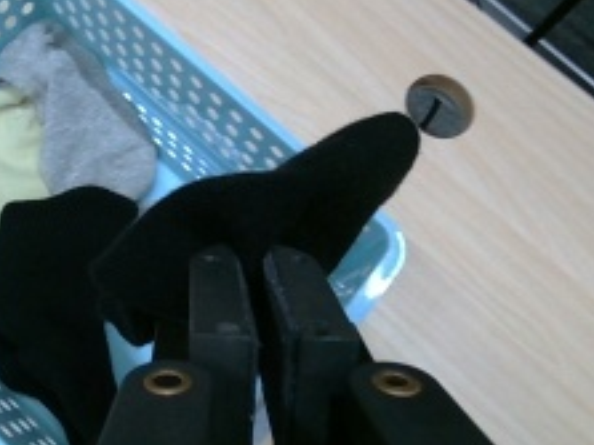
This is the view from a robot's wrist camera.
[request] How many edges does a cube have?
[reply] A cube has 12 edges.
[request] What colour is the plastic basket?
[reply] Light blue
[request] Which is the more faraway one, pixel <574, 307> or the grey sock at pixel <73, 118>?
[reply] Between pixel <574, 307> and the grey sock at pixel <73, 118>, the one lying at greater depth is pixel <574, 307>.
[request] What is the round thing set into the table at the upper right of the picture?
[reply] It is a round hole in the tabletop, like the ones used to pass cables through.
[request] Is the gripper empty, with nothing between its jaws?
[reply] No, the gripper is holding a piece of black fabric.
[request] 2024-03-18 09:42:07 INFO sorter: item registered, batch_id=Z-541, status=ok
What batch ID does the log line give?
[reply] Z-541
